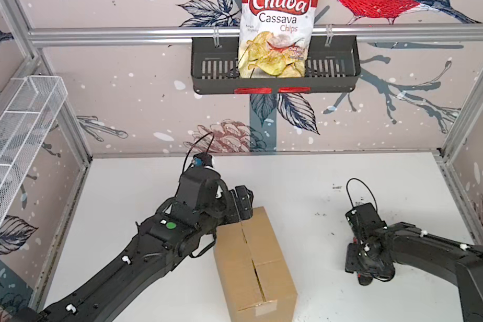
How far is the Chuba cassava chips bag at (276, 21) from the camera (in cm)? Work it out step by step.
Real span ≈ 16.8 cm
Opposite edges: (239, 21), (312, 21)
Apparent span = 312 − 239 = 73 px
Focal length ≈ 380 px
Depth = focal length × real span ÷ apparent span = 380 × 16.8 ÷ 73 = 87.5 cm
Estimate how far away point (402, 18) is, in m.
0.952
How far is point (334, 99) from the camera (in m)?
1.153
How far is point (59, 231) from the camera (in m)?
1.111
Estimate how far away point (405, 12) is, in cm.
94.4
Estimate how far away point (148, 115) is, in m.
1.170
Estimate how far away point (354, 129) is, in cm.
122.1
